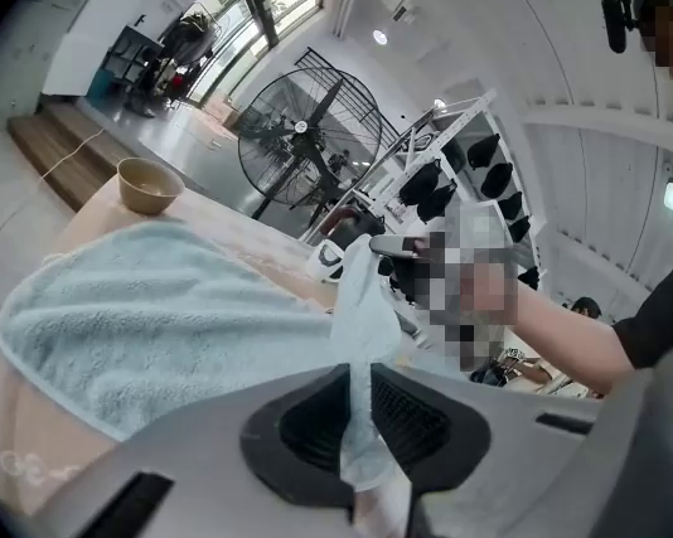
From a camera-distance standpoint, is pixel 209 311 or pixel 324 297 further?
pixel 324 297

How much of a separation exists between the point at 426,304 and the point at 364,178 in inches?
54.01

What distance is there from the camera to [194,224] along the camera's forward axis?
1.012 feet

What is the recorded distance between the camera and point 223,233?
1.172ft

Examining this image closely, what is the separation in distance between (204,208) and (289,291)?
0.854 feet

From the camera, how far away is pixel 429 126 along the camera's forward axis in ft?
3.962

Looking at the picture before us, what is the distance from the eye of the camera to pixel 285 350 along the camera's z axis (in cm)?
25.1

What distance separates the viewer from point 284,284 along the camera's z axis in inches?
15.24

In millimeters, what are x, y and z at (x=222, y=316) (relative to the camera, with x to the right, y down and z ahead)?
(-137, 56, 208)

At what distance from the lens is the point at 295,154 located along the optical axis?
3.110 feet

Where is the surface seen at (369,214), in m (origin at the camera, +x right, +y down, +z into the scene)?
(0.094, -0.157, 0.527)

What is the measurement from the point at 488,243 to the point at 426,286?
96mm

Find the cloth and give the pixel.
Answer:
[357,393]

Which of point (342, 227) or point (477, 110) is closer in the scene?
point (342, 227)

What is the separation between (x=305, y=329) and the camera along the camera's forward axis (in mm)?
308

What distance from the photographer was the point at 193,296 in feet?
0.682

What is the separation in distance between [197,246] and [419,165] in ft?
3.182

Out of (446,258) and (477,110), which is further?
(477,110)
